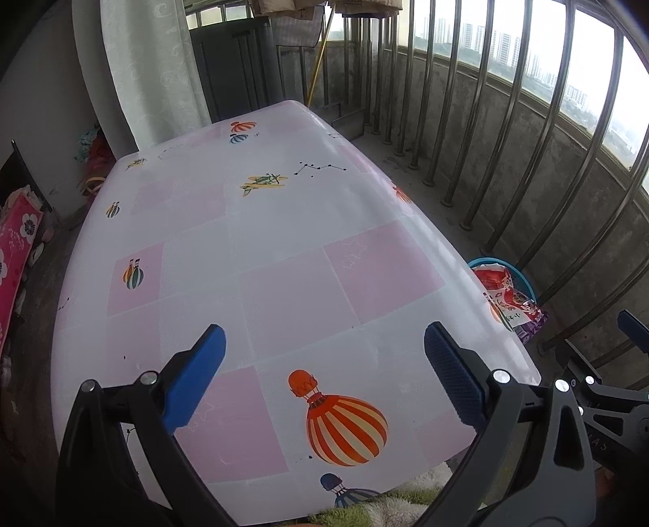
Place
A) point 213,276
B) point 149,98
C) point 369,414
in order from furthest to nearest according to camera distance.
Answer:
point 149,98
point 213,276
point 369,414

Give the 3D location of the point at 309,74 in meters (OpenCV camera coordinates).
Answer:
(-0.106, -1.198, 1.295)

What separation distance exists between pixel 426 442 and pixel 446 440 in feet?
0.054

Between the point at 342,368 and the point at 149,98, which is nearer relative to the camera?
the point at 342,368

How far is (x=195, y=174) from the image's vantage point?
0.376m

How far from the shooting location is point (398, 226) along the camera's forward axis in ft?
0.886

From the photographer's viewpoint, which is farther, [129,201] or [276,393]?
[129,201]

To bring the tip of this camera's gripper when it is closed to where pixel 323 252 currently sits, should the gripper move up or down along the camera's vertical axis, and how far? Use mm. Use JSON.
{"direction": "up", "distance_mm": 41}

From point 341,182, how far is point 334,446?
30.1 centimetres

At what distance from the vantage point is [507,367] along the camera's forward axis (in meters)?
0.163

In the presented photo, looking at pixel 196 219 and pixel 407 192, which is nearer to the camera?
pixel 196 219

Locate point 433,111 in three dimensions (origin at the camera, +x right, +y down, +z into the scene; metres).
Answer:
(0.478, -0.650, 0.886)

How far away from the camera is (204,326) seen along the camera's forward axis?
209 millimetres

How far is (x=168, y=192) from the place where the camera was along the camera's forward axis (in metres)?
0.352

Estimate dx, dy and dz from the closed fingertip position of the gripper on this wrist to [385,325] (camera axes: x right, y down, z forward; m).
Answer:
(0.051, 0.022, 0.072)

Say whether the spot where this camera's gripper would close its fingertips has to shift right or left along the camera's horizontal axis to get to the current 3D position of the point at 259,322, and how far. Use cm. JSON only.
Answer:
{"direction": "left", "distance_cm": 5.8}

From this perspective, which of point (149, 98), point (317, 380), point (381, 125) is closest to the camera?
point (317, 380)

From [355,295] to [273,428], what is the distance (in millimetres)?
136

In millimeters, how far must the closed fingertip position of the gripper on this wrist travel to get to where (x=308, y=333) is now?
80

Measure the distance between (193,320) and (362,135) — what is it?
1.465m

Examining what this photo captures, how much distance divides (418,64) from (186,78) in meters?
0.981

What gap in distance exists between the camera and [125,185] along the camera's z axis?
390 millimetres

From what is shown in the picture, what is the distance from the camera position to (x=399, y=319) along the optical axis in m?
0.205

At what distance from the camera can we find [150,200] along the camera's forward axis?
0.344 meters

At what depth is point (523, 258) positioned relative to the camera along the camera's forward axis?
616 mm

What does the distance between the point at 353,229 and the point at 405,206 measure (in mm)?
79

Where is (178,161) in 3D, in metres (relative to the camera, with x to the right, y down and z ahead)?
(-0.302, -0.199, 0.420)
